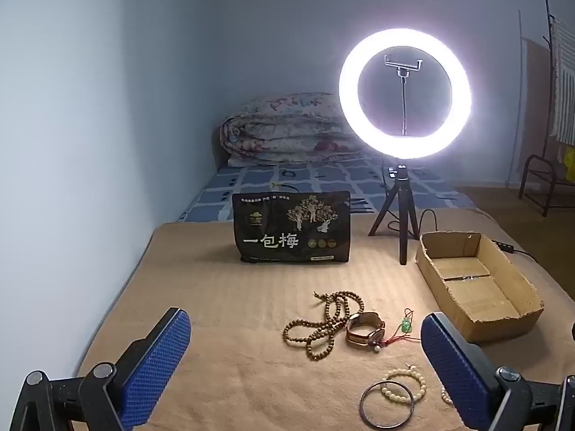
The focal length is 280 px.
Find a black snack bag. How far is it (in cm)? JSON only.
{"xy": [275, 226], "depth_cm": 55.9}
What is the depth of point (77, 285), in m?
0.36
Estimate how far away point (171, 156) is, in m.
0.78
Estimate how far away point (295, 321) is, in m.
0.43
